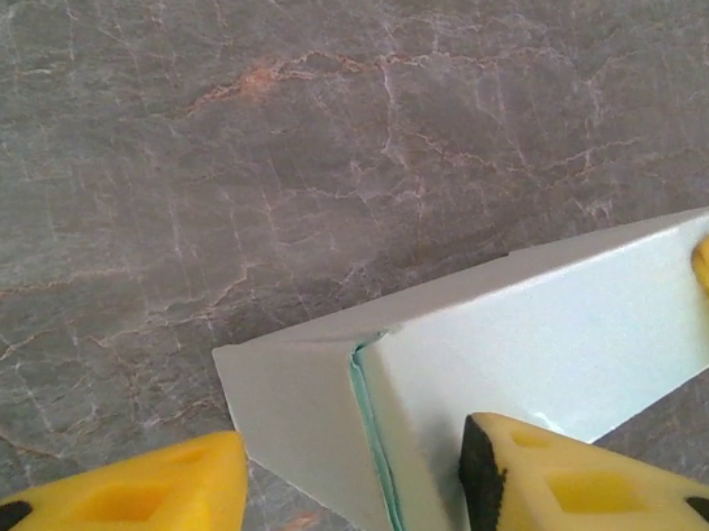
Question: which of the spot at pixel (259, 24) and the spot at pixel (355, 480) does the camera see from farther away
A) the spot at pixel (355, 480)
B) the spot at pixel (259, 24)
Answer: B) the spot at pixel (259, 24)

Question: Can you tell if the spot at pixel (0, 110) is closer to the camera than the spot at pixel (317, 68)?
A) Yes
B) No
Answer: A) Yes

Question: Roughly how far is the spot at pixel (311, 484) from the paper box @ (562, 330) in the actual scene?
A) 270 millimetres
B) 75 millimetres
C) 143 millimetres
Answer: B) 75 millimetres

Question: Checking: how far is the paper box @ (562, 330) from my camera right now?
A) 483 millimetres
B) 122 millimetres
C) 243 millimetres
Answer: B) 122 millimetres

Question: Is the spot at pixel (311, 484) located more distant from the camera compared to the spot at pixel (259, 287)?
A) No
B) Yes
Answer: A) No

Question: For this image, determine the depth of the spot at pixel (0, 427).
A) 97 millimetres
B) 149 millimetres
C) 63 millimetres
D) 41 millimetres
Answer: B) 149 millimetres

